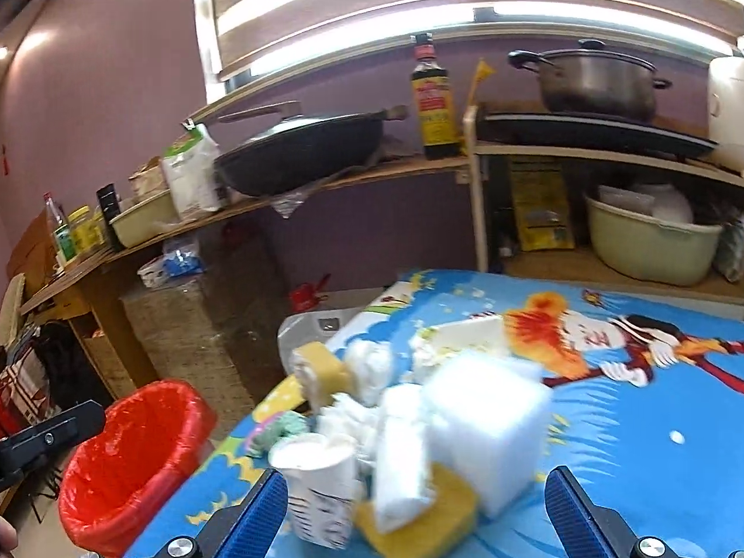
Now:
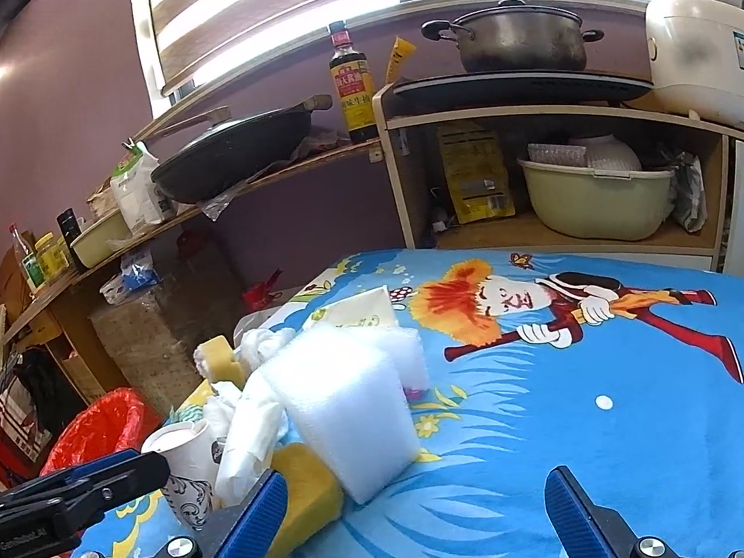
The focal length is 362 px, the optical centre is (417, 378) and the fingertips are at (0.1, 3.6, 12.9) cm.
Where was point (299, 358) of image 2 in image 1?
[458, 382]
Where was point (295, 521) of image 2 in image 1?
[442, 538]
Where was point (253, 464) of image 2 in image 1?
[422, 485]
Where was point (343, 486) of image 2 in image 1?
[480, 504]
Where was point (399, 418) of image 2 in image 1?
[540, 444]
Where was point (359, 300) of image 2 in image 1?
[472, 325]
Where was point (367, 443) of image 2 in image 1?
[516, 466]
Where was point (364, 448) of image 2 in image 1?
[511, 470]
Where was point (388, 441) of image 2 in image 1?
[525, 464]
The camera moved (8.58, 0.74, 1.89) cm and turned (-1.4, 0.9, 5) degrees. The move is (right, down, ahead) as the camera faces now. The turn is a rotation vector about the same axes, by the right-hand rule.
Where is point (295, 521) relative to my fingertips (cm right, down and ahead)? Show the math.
In image 1: (442, 538)
Lens distortion: too large to triangulate
Depth by eye: about 17.7 cm
Right of the camera: about -6.6 cm
Down from the camera: about 7.7 cm
From the fingertips = (right, down, depth) - fingertips = (-6.6, 7.7, 17.7) - (0.1, 3.6, 12.9) = (-6.7, 4.1, 4.8) cm
Would the fingertips close on that exact spot? no
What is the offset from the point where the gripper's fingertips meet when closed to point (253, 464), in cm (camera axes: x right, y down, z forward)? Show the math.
In image 1: (422, 485)
Lens distortion: too large to triangulate
Depth by eye: about 16.2 cm
Right of the camera: about -8.1 cm
Down from the camera: about 4.2 cm
From the fingertips = (right, down, depth) - fingertips = (-8.1, 4.2, 16.2) - (0.1, 3.6, 12.9) = (-8.2, 0.6, 3.3) cm
Would the fingertips close on that exact spot? no
